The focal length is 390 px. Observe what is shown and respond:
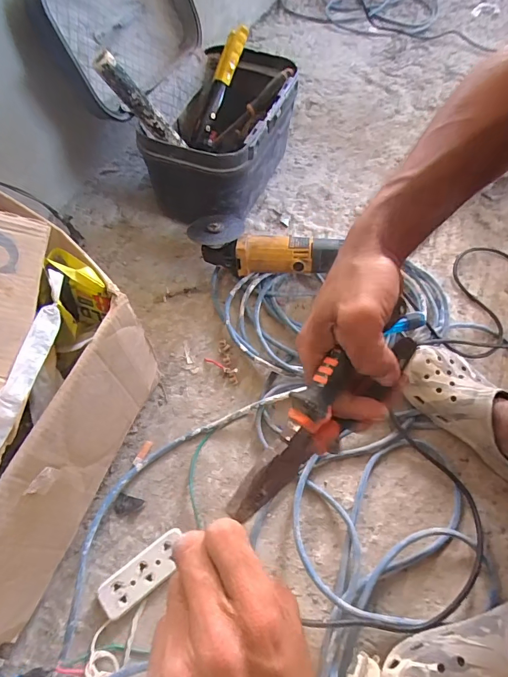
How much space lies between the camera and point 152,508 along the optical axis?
0.517 metres

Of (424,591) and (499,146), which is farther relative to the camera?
(424,591)

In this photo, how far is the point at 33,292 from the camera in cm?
38.8

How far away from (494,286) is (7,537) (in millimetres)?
803

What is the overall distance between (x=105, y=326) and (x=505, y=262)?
722mm

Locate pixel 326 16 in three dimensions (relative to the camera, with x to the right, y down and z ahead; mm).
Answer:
(210, -939, 1149)

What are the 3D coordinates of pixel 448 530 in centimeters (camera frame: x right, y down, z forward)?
(24.5, 24.2, 49.6)

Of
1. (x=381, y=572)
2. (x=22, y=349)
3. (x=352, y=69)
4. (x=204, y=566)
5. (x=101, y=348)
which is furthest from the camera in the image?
(x=352, y=69)

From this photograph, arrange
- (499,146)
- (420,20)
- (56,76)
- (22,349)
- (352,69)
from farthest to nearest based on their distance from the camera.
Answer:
(420,20) > (352,69) > (56,76) > (22,349) > (499,146)

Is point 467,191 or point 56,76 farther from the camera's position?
point 56,76

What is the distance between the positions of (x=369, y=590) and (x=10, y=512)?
15.62 inches

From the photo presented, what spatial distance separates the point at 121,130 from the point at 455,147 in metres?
0.771

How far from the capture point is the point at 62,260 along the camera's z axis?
17.58 inches

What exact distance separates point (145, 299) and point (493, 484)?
23.66 inches

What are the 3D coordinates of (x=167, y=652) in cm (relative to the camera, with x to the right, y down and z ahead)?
(-4.0, 14.6, 18.4)

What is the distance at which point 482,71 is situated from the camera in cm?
28.3

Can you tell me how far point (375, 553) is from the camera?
19.49 inches

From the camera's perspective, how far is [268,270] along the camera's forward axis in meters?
0.679

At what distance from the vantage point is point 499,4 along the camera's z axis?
123.8 cm

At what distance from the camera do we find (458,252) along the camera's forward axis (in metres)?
0.744

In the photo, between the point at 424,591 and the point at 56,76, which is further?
the point at 56,76

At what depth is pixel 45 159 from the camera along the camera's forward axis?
27.70 inches

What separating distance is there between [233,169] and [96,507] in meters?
0.539
